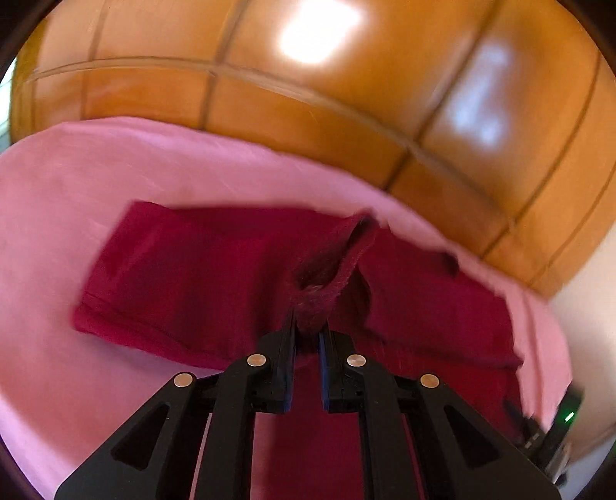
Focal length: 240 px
The surface at column 148, row 137 is how far from the camera?

29.2 cm.

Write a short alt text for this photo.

A robot gripper pinches a dark red garment above a pink bed.

Give me the range from the camera to the headboard at pixel column 346, row 96.

33.4 cm.

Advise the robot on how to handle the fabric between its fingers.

Grip gently and avoid snagging it.

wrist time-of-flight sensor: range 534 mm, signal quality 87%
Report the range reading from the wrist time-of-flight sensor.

The wrist time-of-flight sensor reads a range of 534 mm.

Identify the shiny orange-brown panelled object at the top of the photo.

It looks like a padded headboard with a glossy, leather-like finish.

